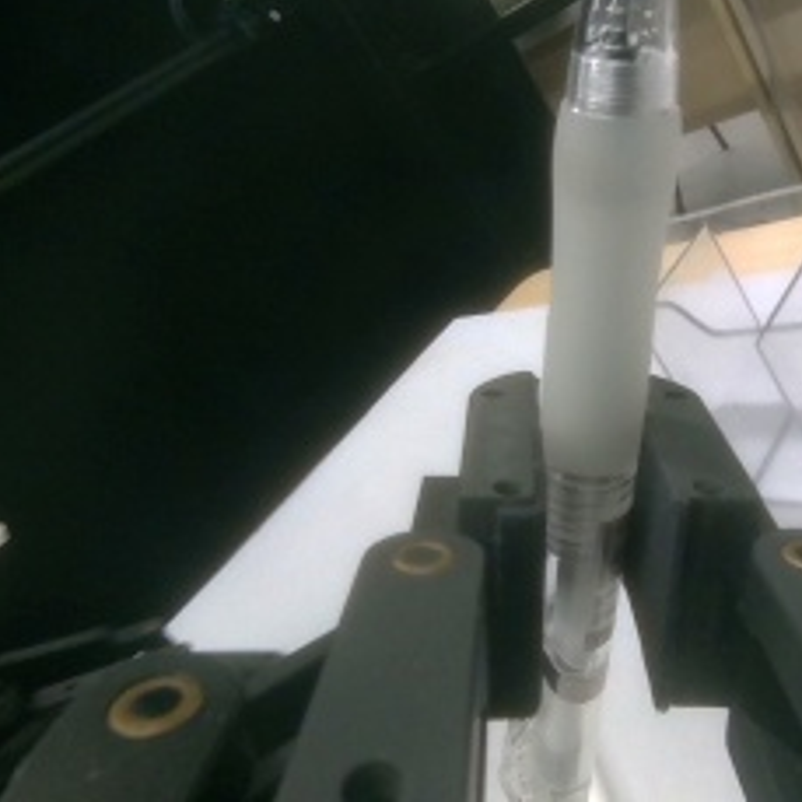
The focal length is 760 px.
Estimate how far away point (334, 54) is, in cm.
145.0
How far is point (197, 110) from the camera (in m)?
1.322
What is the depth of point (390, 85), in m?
1.469
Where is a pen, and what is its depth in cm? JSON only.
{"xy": [618, 138], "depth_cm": 6.9}
